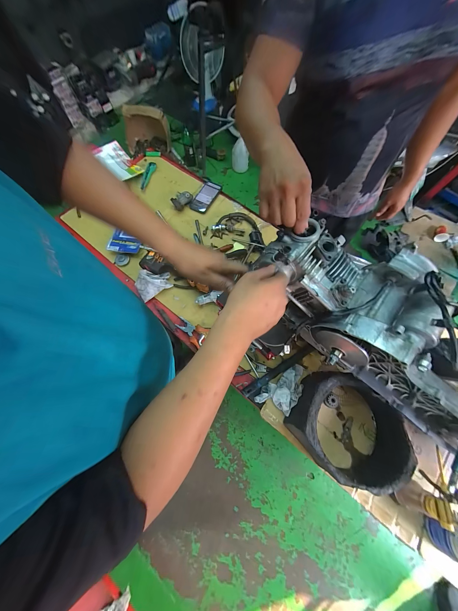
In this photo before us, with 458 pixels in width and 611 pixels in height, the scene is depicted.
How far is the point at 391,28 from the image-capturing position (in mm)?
378

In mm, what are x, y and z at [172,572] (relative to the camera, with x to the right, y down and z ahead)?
(-272, 1288, 999)

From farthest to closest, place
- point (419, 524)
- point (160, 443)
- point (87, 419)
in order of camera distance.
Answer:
point (419, 524) → point (160, 443) → point (87, 419)

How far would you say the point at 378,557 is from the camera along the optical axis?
104.0 centimetres

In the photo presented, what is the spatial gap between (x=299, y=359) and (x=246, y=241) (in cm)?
49.0

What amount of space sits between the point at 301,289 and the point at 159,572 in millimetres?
1520

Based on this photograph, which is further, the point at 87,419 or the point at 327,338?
the point at 327,338

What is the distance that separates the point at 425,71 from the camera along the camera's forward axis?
39.8cm

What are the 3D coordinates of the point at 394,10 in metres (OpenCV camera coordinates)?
(0.290, -0.517, 0.363)

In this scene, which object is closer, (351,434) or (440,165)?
(351,434)

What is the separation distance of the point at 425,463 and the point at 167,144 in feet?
9.23

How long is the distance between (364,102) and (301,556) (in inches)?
70.98

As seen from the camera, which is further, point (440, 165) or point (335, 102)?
point (440, 165)

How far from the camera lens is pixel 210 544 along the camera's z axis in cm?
104.8

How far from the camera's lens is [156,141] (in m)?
2.19

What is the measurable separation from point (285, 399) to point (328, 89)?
0.75 m

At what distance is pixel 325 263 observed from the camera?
15.13 inches

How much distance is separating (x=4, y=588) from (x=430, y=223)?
2610 mm

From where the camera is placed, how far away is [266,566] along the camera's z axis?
1.02 m

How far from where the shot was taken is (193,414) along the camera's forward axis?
244mm

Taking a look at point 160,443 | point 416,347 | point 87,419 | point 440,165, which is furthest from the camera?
point 440,165

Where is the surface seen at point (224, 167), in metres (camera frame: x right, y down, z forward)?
(-0.041, -1.363, 2.050)

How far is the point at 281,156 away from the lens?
335 millimetres
